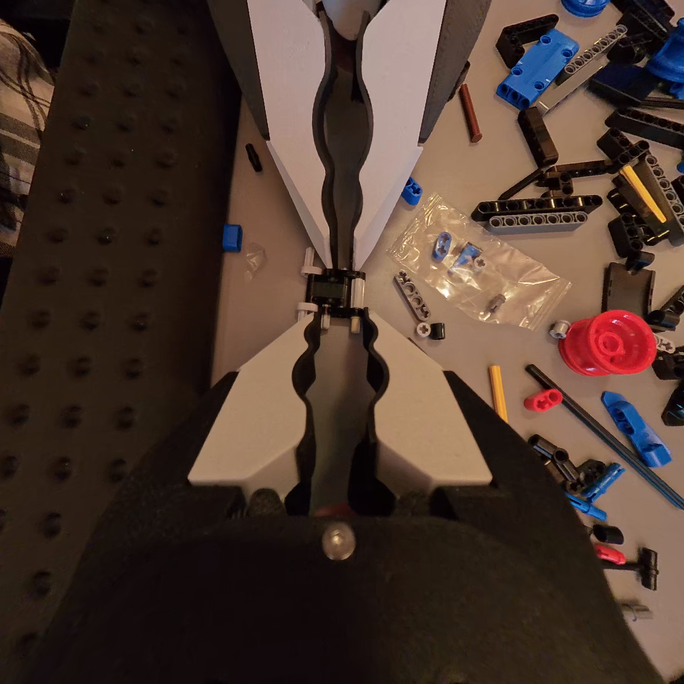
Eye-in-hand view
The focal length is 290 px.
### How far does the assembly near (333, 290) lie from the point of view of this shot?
6.0 inches

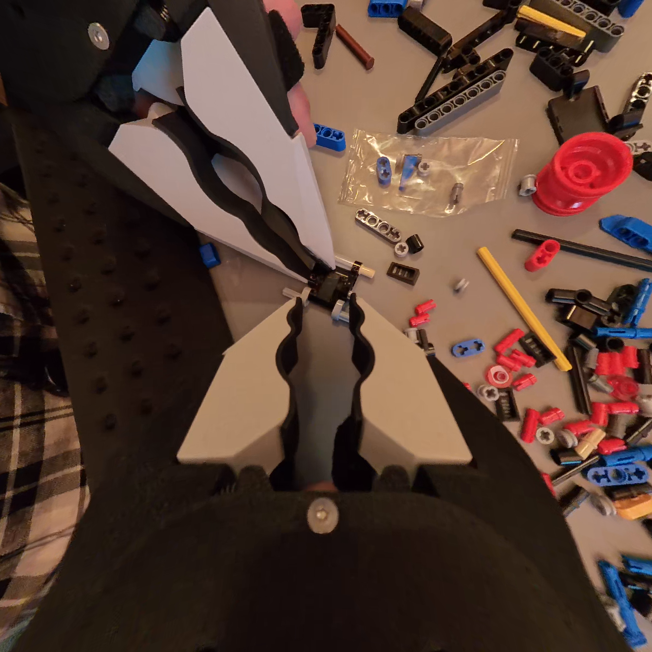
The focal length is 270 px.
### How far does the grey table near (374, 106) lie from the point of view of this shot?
6.8 inches

